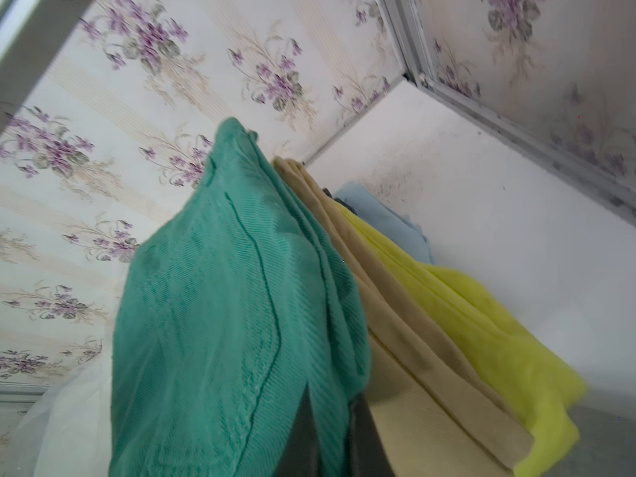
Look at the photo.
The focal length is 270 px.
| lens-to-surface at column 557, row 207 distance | 25.5 cm. |
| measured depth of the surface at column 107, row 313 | 68.3 cm. |
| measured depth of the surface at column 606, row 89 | 22.9 cm. |
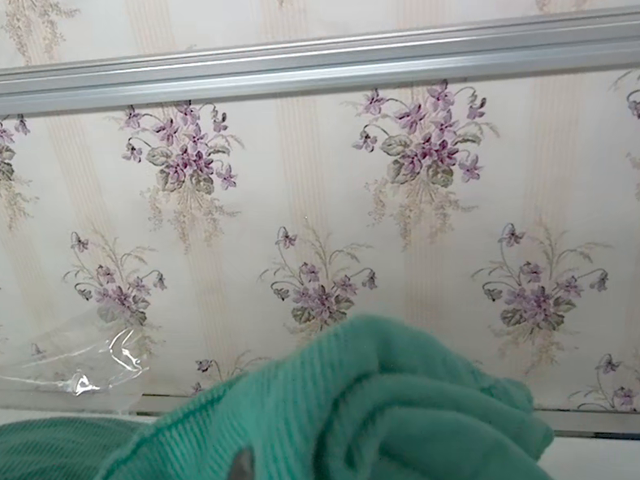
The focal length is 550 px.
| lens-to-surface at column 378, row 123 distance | 49.5 cm. |
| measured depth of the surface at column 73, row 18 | 46.0 cm. |
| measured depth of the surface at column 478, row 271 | 57.2 cm. |
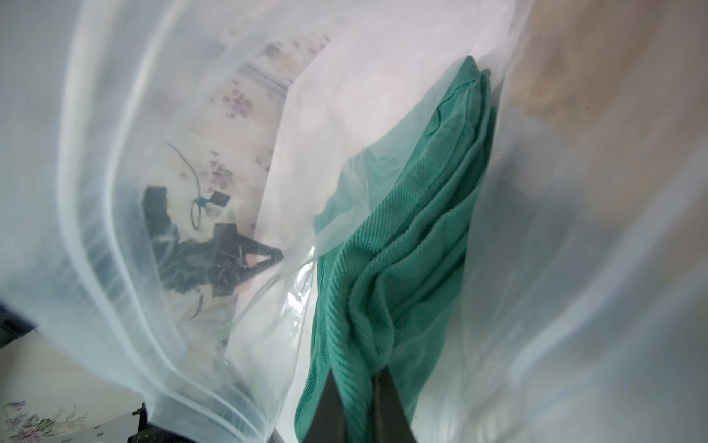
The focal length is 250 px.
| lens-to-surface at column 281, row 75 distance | 67.9 cm. |
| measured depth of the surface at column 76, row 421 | 50.8 cm. |
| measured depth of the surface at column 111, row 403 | 54.2 cm. |
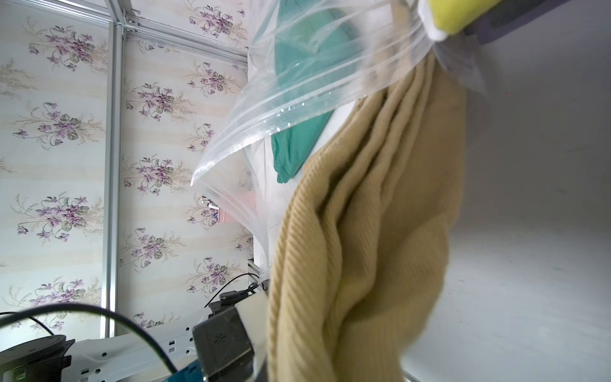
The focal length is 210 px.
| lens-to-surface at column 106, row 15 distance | 63.5 cm. |
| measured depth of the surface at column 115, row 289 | 59.6 cm. |
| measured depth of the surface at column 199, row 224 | 73.5 cm. |
